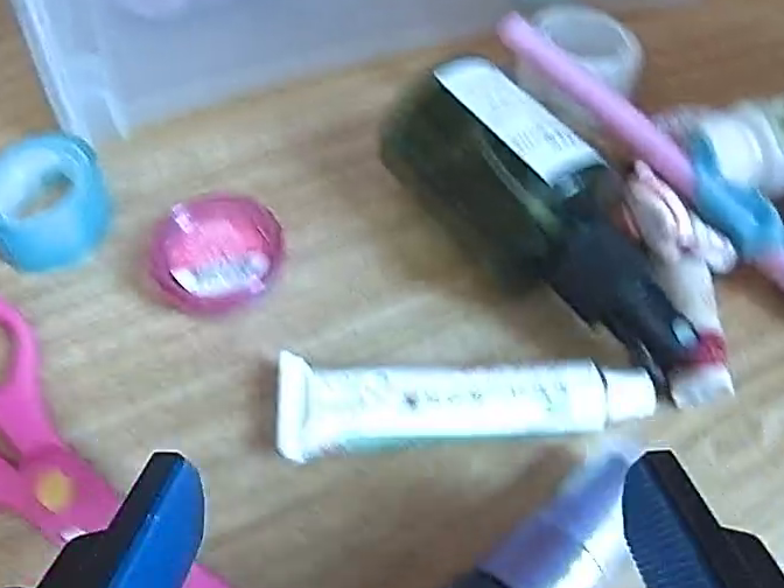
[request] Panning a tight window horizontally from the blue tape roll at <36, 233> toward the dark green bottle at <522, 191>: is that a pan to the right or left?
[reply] right
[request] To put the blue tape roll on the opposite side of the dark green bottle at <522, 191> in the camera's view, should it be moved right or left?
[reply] right
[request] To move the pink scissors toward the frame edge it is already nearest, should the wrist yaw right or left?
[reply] right
